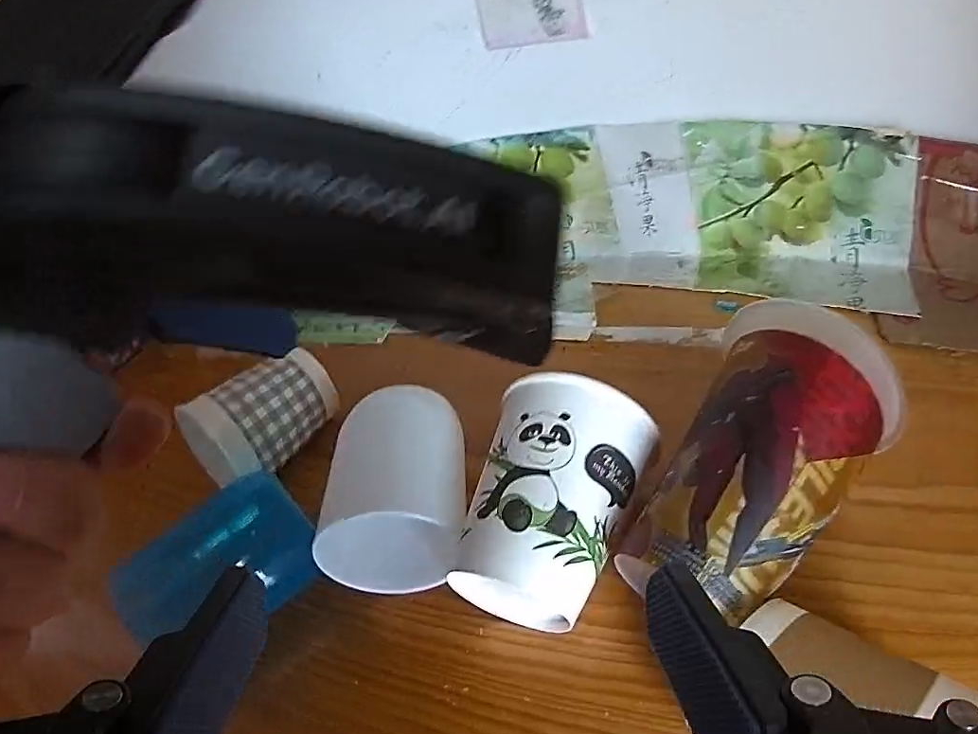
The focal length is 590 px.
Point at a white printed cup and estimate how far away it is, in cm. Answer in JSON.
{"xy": [573, 446], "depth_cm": 21.3}
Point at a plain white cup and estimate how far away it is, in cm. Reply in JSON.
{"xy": [394, 497], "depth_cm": 23.2}
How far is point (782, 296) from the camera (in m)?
0.328
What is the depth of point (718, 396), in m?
0.206
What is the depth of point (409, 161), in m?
0.066
